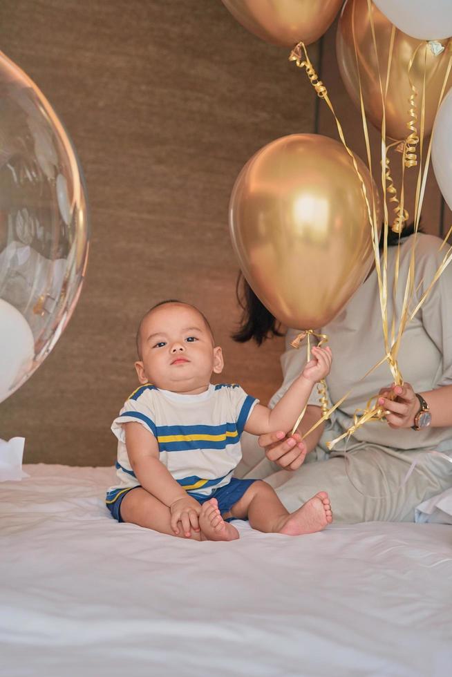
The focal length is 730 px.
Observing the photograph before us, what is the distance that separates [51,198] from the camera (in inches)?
35.0

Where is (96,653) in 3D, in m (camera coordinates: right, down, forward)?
(-0.12, 0.30, 0.70)

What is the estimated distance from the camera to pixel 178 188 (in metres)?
3.69

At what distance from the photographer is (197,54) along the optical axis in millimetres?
3709

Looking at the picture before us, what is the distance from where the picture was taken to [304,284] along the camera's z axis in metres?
1.25

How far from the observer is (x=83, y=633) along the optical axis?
74 centimetres

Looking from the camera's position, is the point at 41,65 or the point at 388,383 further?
the point at 41,65

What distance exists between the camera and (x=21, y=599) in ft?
2.67

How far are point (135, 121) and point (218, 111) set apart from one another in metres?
0.43

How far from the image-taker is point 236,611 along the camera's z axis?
2.73ft

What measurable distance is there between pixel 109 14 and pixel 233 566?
323 cm

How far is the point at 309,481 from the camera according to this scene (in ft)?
5.23

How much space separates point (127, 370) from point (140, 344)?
2.02m

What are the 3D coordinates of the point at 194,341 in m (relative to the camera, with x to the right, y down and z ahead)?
(-0.07, 0.01, 1.59)

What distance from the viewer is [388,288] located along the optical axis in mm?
1787

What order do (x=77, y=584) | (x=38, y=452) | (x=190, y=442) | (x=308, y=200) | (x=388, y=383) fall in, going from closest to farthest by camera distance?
(x=77, y=584), (x=308, y=200), (x=190, y=442), (x=388, y=383), (x=38, y=452)

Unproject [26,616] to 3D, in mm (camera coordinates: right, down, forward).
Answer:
(-208, 290, 766)

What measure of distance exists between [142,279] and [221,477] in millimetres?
2220

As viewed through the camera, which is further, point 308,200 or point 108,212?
point 108,212

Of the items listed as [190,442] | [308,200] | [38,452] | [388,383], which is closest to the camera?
[308,200]

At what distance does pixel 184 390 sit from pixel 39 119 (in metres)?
0.78

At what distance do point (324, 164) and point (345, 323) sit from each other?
69 centimetres

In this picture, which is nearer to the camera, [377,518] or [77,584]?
[77,584]
